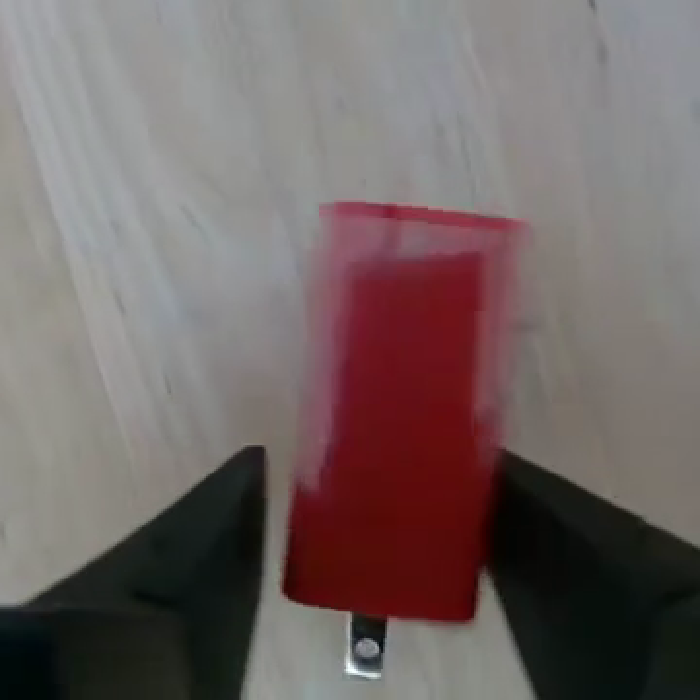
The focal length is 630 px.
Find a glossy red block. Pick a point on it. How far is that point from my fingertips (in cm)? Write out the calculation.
Where the fingertips would meet: at (366, 466), depth ≈ 11.0 cm
Glossy red block: at (417, 265), depth ≈ 8.6 cm
Ahead = object depth - fingertip depth = 8.6 - 11.0 = -2.4 cm
Right of the fingertips ≈ 0.5 cm
Down from the fingertips ≈ -3.1 cm
Total distance = √(ahead² + right² + down²) = √((-2.4)² + 0.5² + (-3.1)²) = 4.0 cm
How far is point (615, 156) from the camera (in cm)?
12.3
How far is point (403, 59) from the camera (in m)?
0.126
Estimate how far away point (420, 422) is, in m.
0.087
